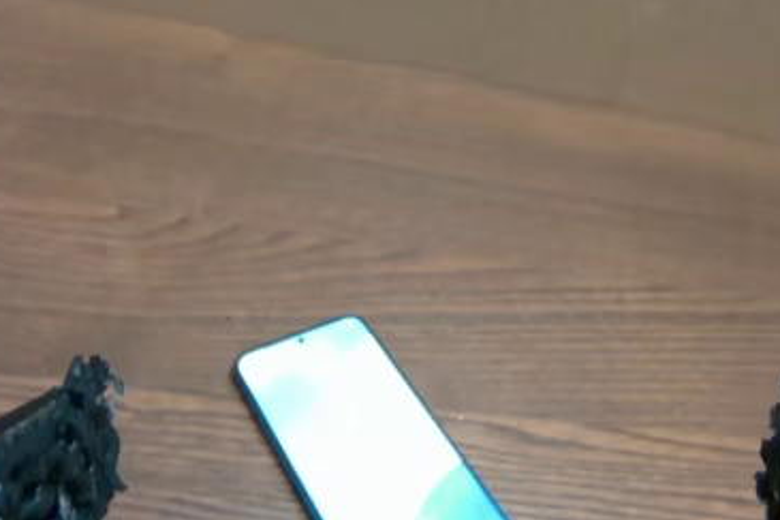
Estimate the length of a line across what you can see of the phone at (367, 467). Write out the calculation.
Physical size ≈ 7.5 cm
Opposite edges: (307, 511), (433, 419)
Size in pixels = √((433 − 307)² + (511 − 419)²) = 156 px
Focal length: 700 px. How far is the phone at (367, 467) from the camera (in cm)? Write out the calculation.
Distance = focal length × physical size / size in pixels = 700 × 7.5 / 156 = 33.7 cm
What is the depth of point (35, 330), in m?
0.33
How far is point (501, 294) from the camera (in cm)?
44.4
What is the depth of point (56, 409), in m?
0.08
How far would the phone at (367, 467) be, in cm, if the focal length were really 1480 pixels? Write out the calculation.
Distance = focal length × physical size / size in pixels = 1480 × 7.5 / 156 = 71.2 cm
